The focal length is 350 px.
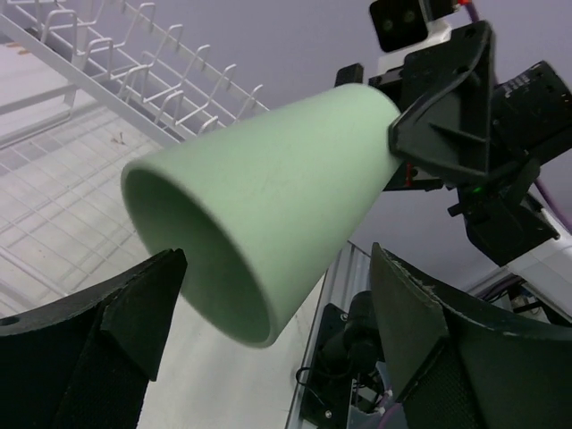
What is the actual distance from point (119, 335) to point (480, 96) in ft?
0.724

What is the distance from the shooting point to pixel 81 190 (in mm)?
495

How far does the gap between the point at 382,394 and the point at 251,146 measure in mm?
535

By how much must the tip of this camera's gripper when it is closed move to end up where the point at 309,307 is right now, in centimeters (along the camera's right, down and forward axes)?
(3.9, 12.8, 44.5)

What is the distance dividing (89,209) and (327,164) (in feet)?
1.491

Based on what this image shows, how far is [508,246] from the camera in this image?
0.305 metres

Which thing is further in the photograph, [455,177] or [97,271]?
[97,271]

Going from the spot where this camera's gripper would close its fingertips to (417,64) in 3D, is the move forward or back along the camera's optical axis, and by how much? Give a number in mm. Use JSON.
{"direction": "forward", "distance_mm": 79}

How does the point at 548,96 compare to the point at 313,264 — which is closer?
the point at 313,264

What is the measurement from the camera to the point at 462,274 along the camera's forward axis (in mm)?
741

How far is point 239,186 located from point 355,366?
0.411 m

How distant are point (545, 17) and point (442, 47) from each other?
1.326 feet

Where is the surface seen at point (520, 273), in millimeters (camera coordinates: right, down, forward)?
(215, 52, 324)

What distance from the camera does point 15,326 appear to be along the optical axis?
0.222ft

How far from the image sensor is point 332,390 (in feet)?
1.624

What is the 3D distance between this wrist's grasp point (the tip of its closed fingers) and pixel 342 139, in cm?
6.5

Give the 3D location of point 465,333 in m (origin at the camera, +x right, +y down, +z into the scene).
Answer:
(0.036, 0.024, 0.071)

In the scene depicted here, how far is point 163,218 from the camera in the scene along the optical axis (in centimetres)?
15.0

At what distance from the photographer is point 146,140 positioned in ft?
2.074

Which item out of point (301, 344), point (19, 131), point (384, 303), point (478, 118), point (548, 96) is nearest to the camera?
point (384, 303)

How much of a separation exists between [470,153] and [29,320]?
21.5 centimetres

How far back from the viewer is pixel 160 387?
1.283 feet

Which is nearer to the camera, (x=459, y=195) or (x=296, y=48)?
(x=459, y=195)

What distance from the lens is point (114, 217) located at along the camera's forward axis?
1.631ft

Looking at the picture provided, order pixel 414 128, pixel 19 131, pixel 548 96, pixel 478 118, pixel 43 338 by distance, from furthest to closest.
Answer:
pixel 19 131, pixel 548 96, pixel 478 118, pixel 414 128, pixel 43 338

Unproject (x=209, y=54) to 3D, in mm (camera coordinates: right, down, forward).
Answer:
(-149, -295, 629)

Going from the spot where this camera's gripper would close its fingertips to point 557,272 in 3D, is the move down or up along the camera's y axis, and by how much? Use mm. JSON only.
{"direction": "down", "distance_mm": 26}
